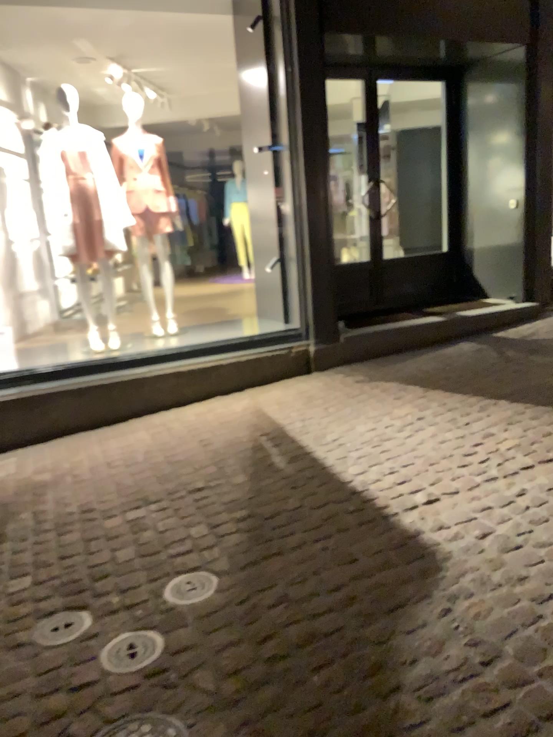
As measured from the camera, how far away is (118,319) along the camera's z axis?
479 centimetres

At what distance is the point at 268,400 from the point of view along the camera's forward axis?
4.36 meters

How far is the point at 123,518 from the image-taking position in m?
2.93

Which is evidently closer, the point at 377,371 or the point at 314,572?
the point at 314,572

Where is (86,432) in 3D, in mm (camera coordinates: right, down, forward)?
(-1282, 485, 4203)

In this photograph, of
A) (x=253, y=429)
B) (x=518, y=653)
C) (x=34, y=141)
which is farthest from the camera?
(x=34, y=141)

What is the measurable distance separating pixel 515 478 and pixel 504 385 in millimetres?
1280

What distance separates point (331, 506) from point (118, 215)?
9.49 ft

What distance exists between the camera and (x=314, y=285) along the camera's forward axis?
4793 millimetres

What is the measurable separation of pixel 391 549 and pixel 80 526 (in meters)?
1.45

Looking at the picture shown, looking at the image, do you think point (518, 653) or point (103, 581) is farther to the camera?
point (103, 581)

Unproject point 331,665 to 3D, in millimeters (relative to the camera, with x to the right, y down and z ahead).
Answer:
(166, 904, 1838)

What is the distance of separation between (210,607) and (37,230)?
3.07 m

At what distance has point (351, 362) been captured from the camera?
499 cm

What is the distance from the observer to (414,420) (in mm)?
3646

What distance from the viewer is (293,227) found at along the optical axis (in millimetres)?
4746

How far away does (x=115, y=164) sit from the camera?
15.2 feet

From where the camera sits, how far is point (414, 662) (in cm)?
180

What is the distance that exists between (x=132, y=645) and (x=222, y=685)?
1.26 feet

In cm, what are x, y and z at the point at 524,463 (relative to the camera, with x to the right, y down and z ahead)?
(118, 49, 292)

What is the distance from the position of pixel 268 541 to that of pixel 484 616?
0.94 meters

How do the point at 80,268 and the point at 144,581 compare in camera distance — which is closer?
the point at 144,581

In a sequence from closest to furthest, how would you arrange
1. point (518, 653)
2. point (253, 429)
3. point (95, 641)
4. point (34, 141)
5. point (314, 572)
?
point (518, 653), point (95, 641), point (314, 572), point (253, 429), point (34, 141)
